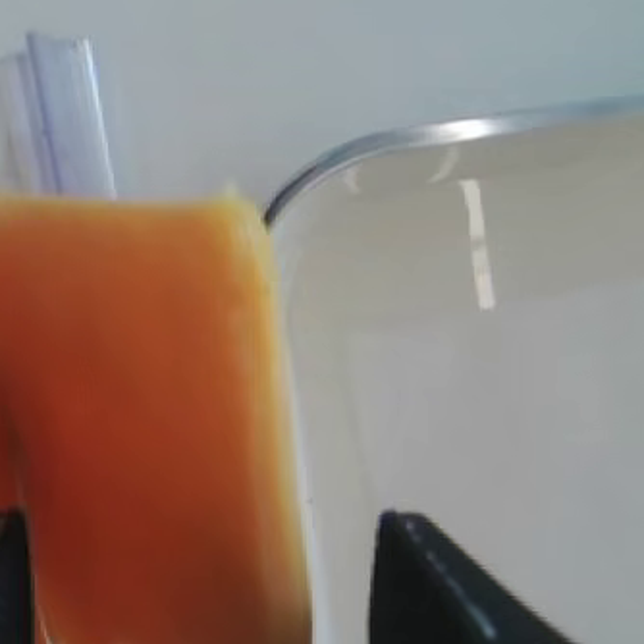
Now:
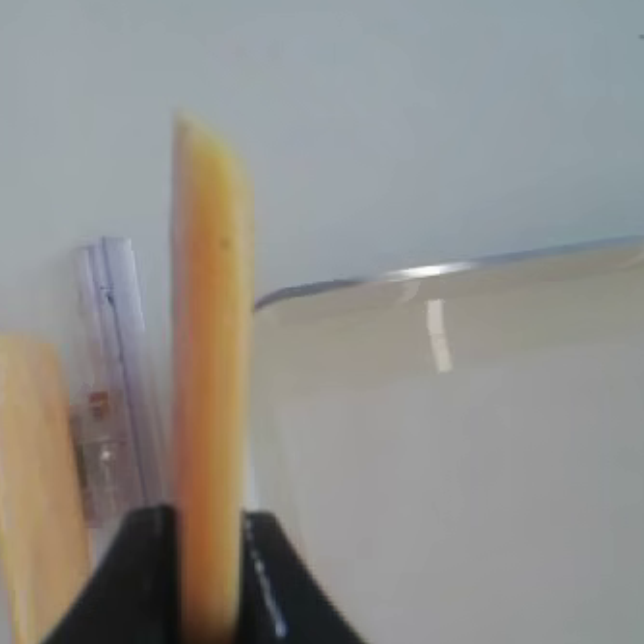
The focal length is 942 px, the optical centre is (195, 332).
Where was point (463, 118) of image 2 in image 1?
out of view
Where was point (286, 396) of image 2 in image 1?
[358, 317]
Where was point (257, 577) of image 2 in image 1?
on the gripper
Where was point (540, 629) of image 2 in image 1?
out of view
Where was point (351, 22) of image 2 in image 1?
out of view
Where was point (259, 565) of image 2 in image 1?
on the gripper
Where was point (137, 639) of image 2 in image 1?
on the gripper
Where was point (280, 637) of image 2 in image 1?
on the gripper
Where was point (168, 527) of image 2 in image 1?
on the gripper
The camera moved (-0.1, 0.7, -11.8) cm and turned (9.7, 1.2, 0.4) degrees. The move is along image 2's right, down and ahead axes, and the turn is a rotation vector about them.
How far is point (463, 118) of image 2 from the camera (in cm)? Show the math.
Same point in image 1: out of view, so can't triangulate
Depth by eye ≈ 28.5 cm
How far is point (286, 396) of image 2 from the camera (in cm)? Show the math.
Same point in image 1: (358, 317)
Lens distortion: small
With the camera's turn undone = (358, 317) rotated by (-9.7, -1.2, -0.4) degrees = (340, 476)
Disparity in y = 476 - 396 = 80 px
Pixels from centre = 476 - 332 = 144 px
Depth = (focal length × move down - pixels from centre × move ahead) / disparity = (942 × 0.7 - 144 × (-11.8)) / 80 = (659.4 - (-1699.2)) / 80 = 2358.6 / 80 = 29.5 cm
